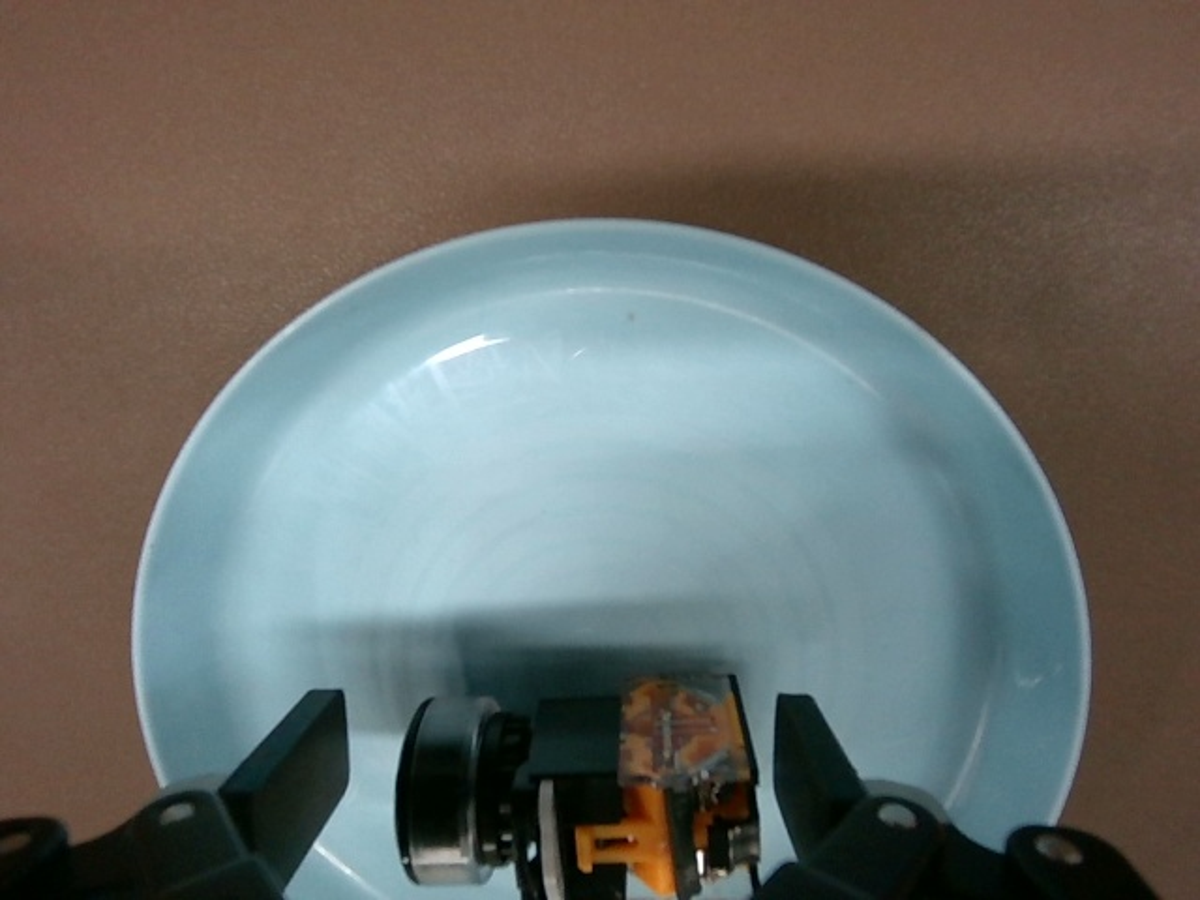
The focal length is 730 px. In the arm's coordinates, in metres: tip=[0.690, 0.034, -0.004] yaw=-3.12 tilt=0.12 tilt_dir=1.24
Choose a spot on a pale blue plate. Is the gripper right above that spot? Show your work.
Pale blue plate: pixel (559, 458)
Where the gripper would land: (560, 733)
Gap right in the picture ≈ 0.002 m
Gap up in the picture ≈ 0.064 m
Picture right, in the arm's axes = (cos(yaw), sin(yaw)) = (cos(-3.12), sin(-3.12)) = (-1.000, -0.022)
Picture up, in the arm's axes = (-sin(yaw), cos(yaw)) = (0.022, -1.000)
Move = gap right * picture right + gap up * picture up = 0.002 * (-1.000, -0.022) + 0.064 * (0.022, -1.000) = (-0.001, -0.064) m
Target = tip + move = (0.690, 0.034) + (-0.001, -0.064) = (0.689, -0.030) m
Length of the move = sqrt((-0.001)^2 + (-0.064)^2) = 0.064 m
Lined up (within 0.02 m)? 0.064 >= 0.02, so no
